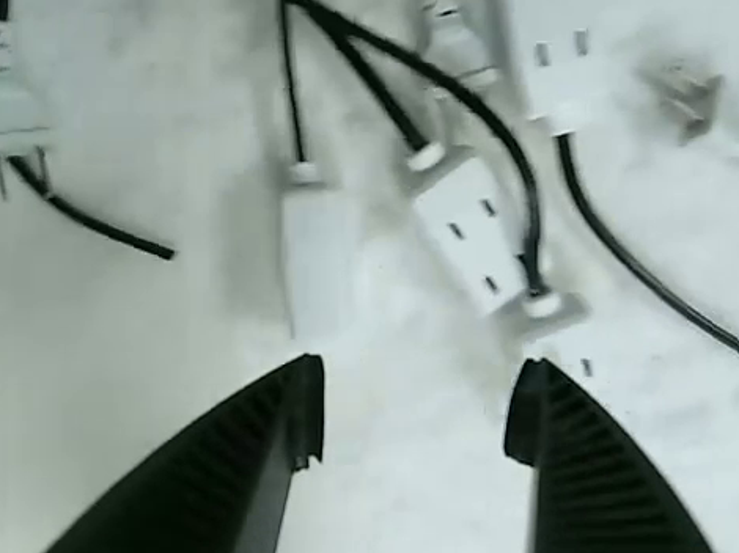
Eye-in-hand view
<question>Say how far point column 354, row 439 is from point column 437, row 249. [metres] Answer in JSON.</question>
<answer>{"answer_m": 0.079}</answer>
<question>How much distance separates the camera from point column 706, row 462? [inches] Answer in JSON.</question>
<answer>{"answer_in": 10.3}</answer>
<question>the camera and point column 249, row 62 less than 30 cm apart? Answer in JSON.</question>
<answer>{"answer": true}</answer>
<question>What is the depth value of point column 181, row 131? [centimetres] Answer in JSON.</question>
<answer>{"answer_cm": 23.1}</answer>
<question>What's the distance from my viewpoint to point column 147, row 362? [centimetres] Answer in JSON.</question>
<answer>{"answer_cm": 24.5}</answer>
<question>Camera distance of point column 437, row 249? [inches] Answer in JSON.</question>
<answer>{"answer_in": 8.7}</answer>
